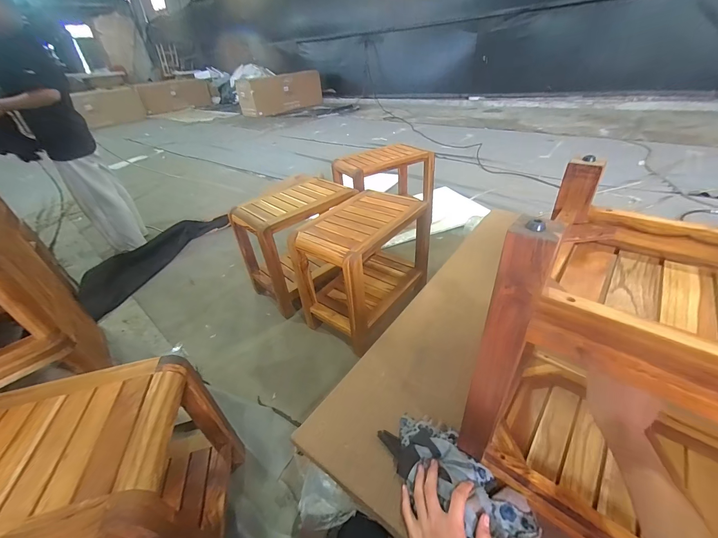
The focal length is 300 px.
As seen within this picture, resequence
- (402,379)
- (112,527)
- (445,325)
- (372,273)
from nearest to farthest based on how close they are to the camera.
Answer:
(112,527), (402,379), (445,325), (372,273)

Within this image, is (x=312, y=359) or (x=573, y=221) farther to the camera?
(x=312, y=359)

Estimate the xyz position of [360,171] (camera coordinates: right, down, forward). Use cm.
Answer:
(0.7, -49.8, 153.8)

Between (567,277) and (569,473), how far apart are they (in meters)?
0.347

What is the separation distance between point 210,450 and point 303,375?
14.47 inches

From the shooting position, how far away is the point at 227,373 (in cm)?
117.3

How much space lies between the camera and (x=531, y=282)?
303 millimetres

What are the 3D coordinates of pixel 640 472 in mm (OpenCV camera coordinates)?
(319, 231, 344)

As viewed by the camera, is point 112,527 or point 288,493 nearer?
point 112,527

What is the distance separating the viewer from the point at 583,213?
0.471 metres

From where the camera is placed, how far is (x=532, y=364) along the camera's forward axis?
65.2cm

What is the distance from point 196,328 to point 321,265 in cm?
67.9

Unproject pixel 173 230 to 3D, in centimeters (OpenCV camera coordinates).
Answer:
(-133.9, -28.0, 218.1)

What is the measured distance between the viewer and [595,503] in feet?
1.543

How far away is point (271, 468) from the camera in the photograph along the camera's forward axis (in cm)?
86.7

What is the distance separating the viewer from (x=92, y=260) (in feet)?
7.263

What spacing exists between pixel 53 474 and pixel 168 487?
366mm

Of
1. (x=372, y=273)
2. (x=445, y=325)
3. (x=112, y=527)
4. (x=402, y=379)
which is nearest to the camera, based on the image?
(x=112, y=527)

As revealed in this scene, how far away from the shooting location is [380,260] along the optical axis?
1492 millimetres

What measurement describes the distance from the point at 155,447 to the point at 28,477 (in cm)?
19.0

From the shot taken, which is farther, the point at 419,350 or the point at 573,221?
the point at 419,350

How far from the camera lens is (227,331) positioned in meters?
1.388

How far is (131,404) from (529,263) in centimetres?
70.9
